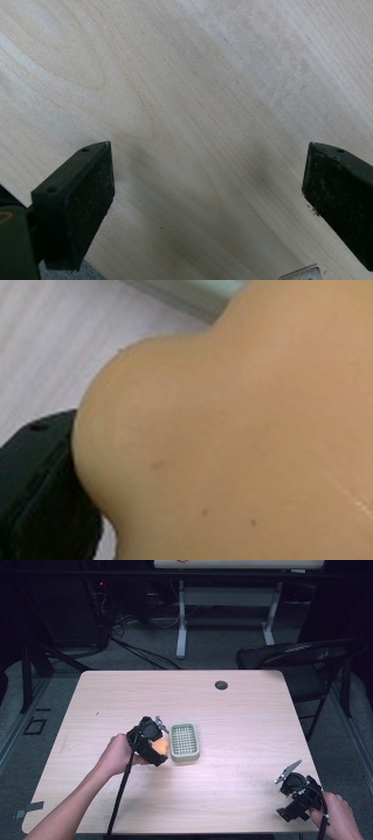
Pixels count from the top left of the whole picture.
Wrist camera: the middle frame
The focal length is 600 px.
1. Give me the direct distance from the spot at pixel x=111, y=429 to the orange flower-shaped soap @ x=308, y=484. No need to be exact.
The distance is about 26 mm.
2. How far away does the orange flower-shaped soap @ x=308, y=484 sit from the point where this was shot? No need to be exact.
It's 73 mm away.
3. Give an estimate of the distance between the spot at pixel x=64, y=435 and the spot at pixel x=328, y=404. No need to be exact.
Best guess: 39 mm.
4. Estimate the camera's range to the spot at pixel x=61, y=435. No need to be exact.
Roughly 91 mm from the viewpoint.
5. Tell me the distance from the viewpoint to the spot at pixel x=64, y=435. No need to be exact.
Depth: 91 mm.
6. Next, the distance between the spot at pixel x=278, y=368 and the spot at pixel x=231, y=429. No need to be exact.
approx 10 mm
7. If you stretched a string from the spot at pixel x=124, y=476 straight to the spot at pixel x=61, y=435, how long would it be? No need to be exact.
Roughly 17 mm.
